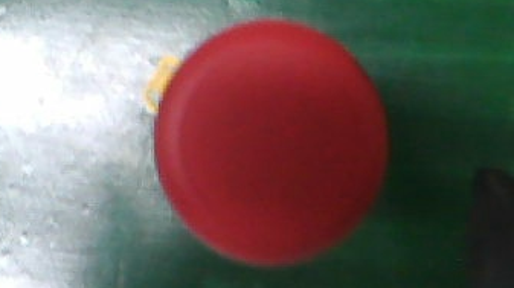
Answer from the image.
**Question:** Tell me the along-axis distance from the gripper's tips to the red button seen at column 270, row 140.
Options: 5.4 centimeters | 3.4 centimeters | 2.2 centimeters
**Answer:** 2.2 centimeters

